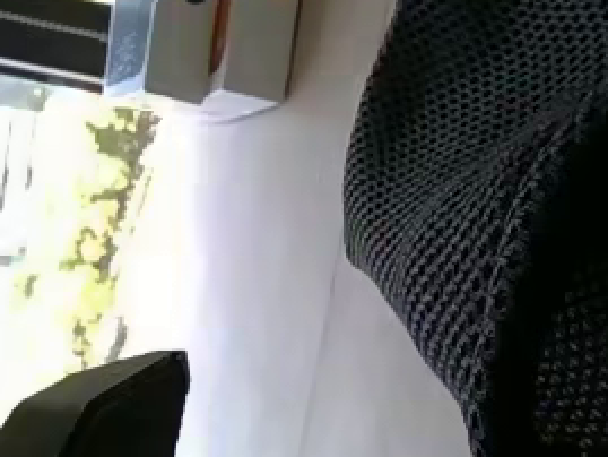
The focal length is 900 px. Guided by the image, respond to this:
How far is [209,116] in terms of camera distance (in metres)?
0.49

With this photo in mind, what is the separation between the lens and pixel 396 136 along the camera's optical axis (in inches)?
8.49

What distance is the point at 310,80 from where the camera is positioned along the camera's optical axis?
0.39m

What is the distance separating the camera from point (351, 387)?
0.28 metres

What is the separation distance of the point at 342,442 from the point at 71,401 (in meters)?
0.21

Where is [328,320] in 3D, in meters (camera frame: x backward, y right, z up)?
(-0.314, 0.009, -0.033)

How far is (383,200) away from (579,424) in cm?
11.4

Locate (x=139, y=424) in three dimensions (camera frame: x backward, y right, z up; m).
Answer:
(-0.084, -0.015, -0.019)

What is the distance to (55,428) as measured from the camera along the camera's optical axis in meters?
0.07

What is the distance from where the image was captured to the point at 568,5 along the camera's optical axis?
0.571 feet

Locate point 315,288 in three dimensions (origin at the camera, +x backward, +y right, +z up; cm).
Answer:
(-33.5, 0.5, -2.3)

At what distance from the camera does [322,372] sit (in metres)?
0.31

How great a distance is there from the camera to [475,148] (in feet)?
0.58

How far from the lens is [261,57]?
1.347 feet
